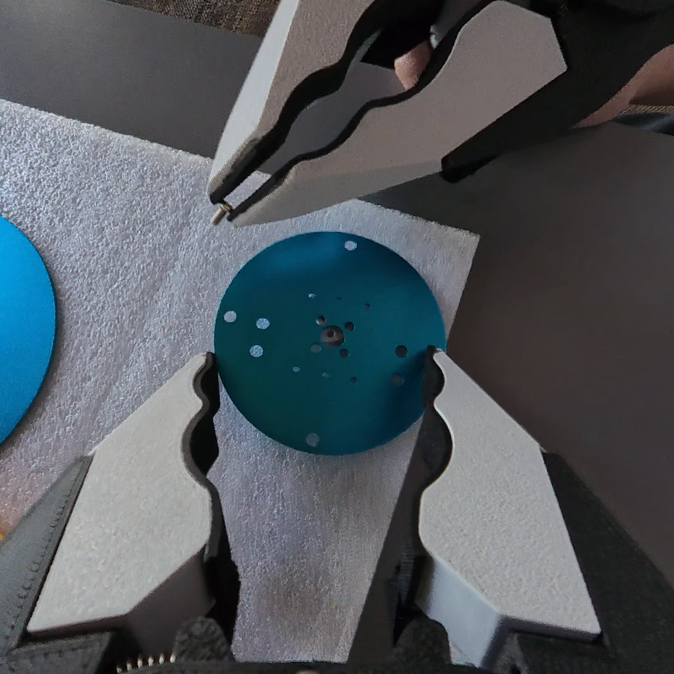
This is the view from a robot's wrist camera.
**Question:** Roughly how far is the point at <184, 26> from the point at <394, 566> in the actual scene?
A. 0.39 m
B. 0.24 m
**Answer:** B

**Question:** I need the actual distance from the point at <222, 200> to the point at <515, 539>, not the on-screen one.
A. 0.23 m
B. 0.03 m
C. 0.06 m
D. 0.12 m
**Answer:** D

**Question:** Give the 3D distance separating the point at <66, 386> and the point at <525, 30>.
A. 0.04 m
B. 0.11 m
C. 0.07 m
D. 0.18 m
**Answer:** D

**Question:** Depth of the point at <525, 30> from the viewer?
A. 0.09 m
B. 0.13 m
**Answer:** B

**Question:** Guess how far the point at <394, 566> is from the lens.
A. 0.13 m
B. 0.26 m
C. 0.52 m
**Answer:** A

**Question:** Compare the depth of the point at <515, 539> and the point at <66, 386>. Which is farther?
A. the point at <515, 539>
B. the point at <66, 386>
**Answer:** B

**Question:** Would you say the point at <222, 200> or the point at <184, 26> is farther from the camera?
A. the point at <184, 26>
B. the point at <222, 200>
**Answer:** A

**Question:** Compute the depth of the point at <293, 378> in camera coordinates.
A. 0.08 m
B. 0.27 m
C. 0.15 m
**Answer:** C

